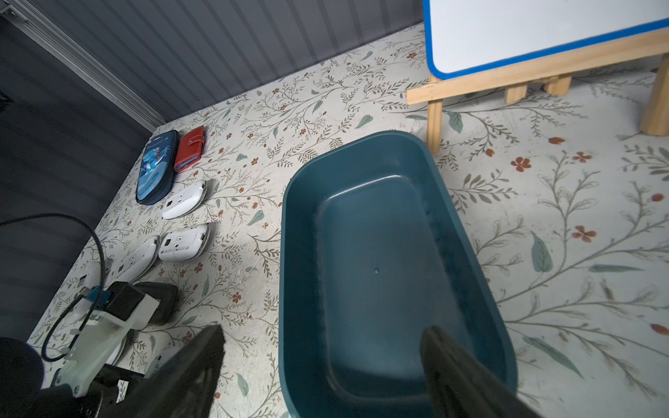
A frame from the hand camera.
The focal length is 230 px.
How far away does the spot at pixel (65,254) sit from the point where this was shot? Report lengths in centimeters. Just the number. 58.5
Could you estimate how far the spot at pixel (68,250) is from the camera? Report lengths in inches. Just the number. 23.3
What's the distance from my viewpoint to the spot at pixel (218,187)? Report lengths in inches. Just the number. 18.5
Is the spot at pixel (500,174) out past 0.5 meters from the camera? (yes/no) no
